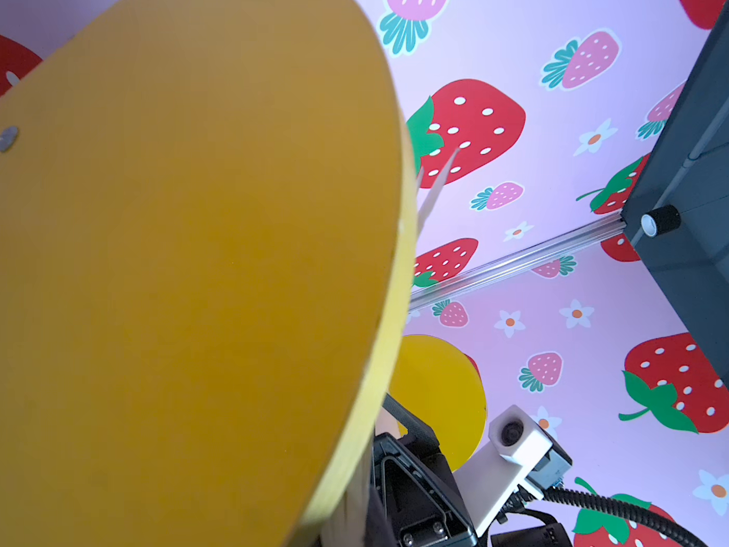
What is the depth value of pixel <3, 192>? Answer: About 113mm
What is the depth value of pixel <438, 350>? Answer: About 539mm
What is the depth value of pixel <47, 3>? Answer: About 287mm
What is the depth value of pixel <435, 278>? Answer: About 870mm
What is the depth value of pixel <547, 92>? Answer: About 499mm
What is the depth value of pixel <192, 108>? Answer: About 90mm
